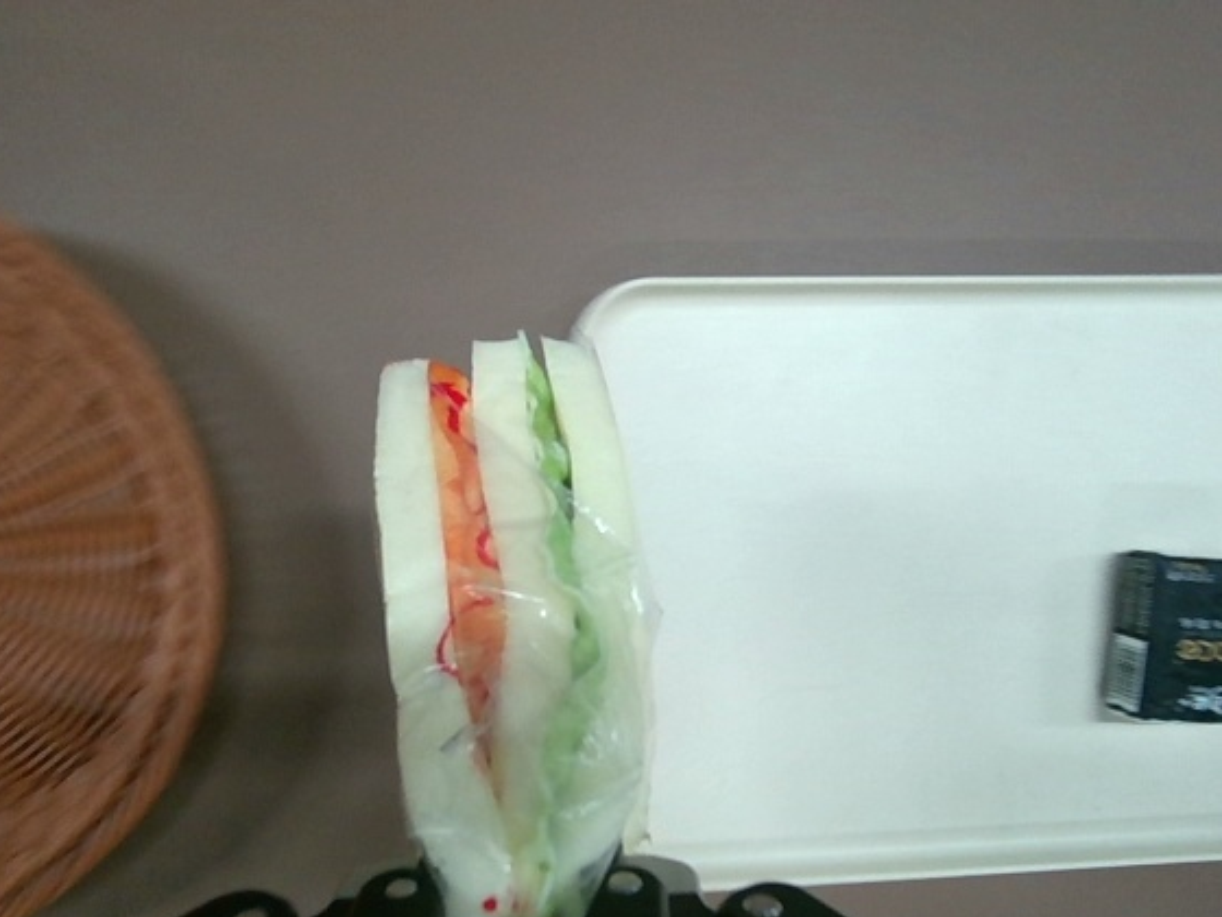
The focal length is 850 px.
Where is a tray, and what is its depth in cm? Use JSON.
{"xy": [897, 474], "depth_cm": 37.2}
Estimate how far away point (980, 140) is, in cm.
36.9
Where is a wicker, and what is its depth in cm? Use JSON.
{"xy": [77, 525], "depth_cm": 34.1}
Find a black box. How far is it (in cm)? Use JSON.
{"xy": [1183, 642], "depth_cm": 35.6}
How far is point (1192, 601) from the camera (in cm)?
35.5
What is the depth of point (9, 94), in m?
0.34
